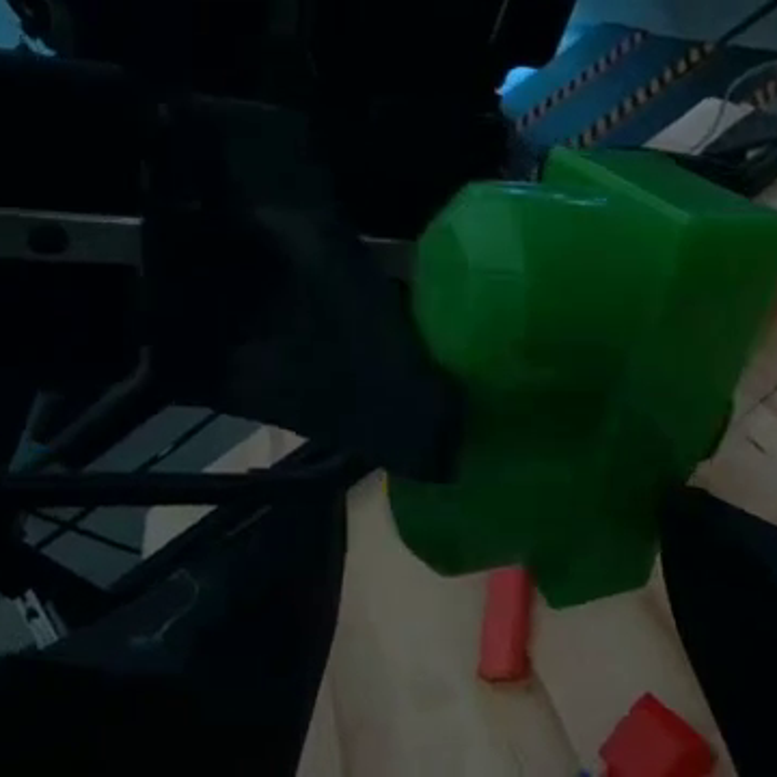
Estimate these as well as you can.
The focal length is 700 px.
Aligning with the red block at (676, 743). Lateral correction? Vertical correction?
[A] right by 95mm, down by 200mm [B] right by 95mm, up by 200mm [C] left by 95mm, down by 200mm [D] left by 95mm, up by 200mm
=> [A] right by 95mm, down by 200mm
How much space is there between your fingertips and the chunky green block at (598, 273)?
[A] 43mm [B] 82mm [C] 160mm
=> [A] 43mm
How far in the gripper's pointing direction does the red block at (676, 743) lie beyond the fingertips?
[A] 28mm [B] 48mm [C] 139mm [D] 81mm
=> [C] 139mm
